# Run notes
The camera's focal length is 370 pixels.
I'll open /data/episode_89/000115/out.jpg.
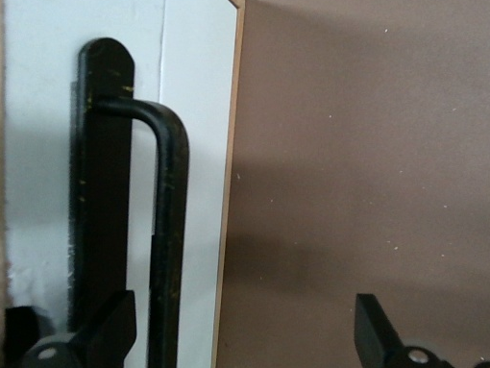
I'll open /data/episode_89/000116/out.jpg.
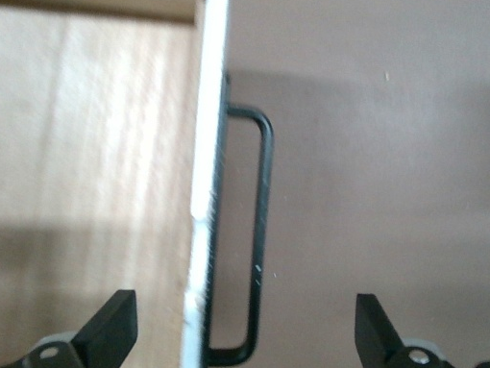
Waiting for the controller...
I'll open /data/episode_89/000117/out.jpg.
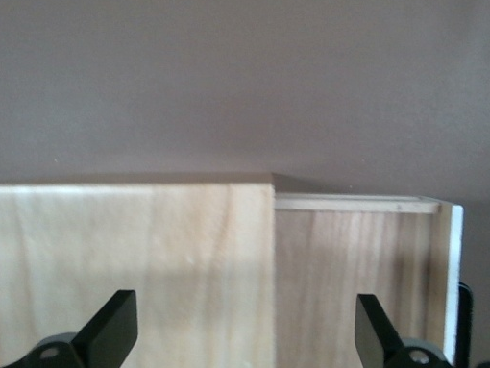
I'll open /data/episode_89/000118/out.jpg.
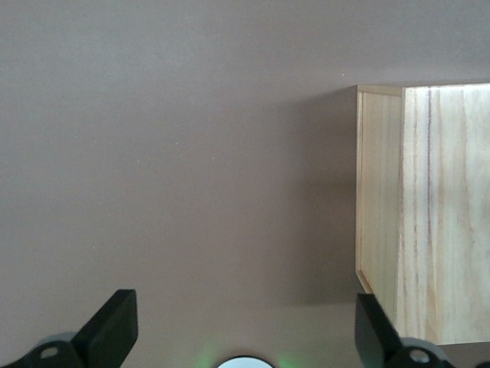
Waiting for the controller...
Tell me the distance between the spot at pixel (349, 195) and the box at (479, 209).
The box at (479, 209) lies at a distance from the spot at pixel (349, 195) of about 24.0 centimeters.
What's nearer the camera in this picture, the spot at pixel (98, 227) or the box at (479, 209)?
When the spot at pixel (98, 227) and the box at (479, 209) are compared by distance to the camera, the closer is the box at (479, 209).
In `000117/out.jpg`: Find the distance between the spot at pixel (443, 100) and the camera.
The distance between the lens and the spot at pixel (443, 100) is 46.1 centimeters.
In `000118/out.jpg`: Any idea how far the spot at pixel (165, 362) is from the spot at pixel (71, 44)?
The actual distance between the spot at pixel (165, 362) and the spot at pixel (71, 44) is close to 61.1 centimeters.
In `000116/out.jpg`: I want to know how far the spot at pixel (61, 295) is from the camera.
From the lens, the spot at pixel (61, 295) is about 25.7 centimeters away.
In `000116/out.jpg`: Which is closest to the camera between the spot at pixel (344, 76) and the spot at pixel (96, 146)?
Between the spot at pixel (344, 76) and the spot at pixel (96, 146), the one more in the foreground is the spot at pixel (96, 146).
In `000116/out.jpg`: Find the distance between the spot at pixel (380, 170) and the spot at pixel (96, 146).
In the real scene, the spot at pixel (380, 170) and the spot at pixel (96, 146) are separated by 27.6 centimeters, point to point.
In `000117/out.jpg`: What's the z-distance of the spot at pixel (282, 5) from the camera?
The spot at pixel (282, 5) sits 46.7 centimeters from the camera.
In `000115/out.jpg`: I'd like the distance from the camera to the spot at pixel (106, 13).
From where the picture was taken, the spot at pixel (106, 13) is about 13.4 centimeters away.
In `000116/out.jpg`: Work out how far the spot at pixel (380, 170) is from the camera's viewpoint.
The distance between the lens and the spot at pixel (380, 170) is 38.6 centimeters.
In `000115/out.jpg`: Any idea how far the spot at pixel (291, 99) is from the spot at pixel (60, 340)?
The direct distance between the spot at pixel (291, 99) and the spot at pixel (60, 340) works out to 21.0 centimeters.
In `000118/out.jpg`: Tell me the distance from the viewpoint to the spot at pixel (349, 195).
Judging by eye, the spot at pixel (349, 195) is 65.6 centimeters from the camera.
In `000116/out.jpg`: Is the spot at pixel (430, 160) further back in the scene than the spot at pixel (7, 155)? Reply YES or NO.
YES
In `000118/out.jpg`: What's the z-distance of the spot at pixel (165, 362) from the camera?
Along the camera's viewing axis, the spot at pixel (165, 362) is 76.1 centimeters out.
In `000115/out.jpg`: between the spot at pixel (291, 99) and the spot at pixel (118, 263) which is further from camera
Of the pair the spot at pixel (291, 99) and the spot at pixel (118, 263), the one farther out is the spot at pixel (291, 99).
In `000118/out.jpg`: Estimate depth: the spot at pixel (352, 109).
The spot at pixel (352, 109) sits 61.6 centimeters from the camera.
